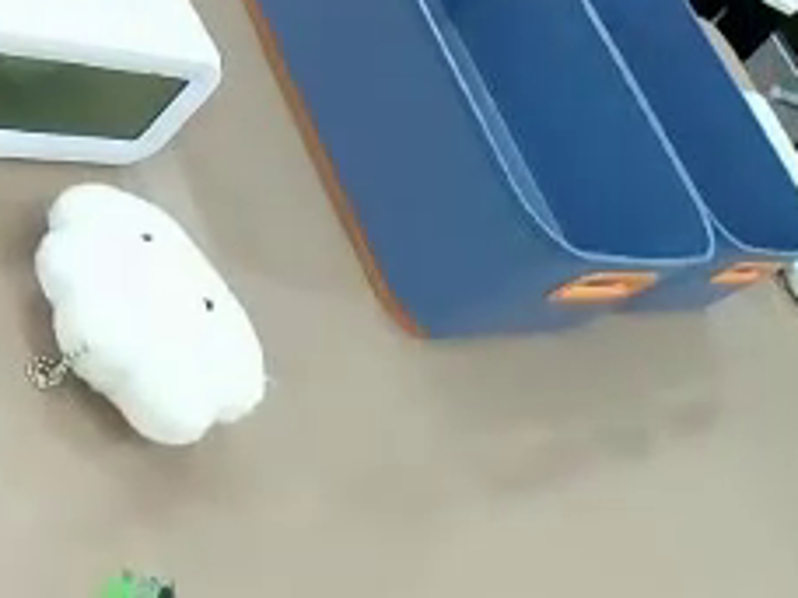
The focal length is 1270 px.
**Question:** Which direction, left or right in the image, do you nudge the clock to move it nearer the plush toy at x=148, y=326?
**Answer:** right

**Question:** If you widened the canvas to add room next to the clock on the side away from the plush toy, which edge would you extend, right or left?
**Answer:** left

